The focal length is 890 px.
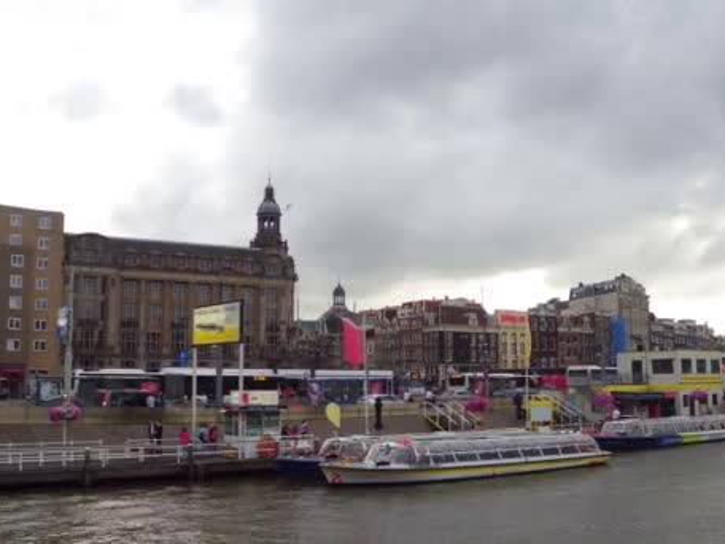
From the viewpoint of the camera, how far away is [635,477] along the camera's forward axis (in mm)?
55479

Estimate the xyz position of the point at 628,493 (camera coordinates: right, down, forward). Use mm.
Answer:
(14513, 12096, 48026)

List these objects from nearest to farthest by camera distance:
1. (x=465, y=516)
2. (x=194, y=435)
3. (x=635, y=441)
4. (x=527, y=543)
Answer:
(x=527, y=543), (x=465, y=516), (x=194, y=435), (x=635, y=441)

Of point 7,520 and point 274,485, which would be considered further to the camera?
point 274,485

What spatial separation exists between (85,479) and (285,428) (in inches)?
719

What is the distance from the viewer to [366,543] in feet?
113

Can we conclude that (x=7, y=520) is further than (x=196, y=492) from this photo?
No

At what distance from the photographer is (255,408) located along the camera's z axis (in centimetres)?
6086

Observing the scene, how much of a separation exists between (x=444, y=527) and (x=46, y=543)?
15.9 meters

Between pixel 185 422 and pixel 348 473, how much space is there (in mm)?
24286

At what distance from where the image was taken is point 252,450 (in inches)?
2283

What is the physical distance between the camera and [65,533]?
36001mm

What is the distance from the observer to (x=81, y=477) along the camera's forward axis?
5042cm

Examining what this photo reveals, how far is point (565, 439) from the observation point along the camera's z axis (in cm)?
6191

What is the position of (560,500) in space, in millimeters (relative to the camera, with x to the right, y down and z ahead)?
(10306, 11887, 45945)

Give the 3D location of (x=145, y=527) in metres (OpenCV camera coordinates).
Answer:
(-9.17, 10.79, 37.61)

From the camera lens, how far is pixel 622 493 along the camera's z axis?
4800 centimetres

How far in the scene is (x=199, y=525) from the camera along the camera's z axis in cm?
3810

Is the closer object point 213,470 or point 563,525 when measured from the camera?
point 563,525

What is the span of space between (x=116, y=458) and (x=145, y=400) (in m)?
23.8

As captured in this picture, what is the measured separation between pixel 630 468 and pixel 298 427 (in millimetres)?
24926

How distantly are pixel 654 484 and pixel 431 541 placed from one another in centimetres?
2292

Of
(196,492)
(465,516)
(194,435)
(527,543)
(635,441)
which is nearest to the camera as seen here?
(527,543)
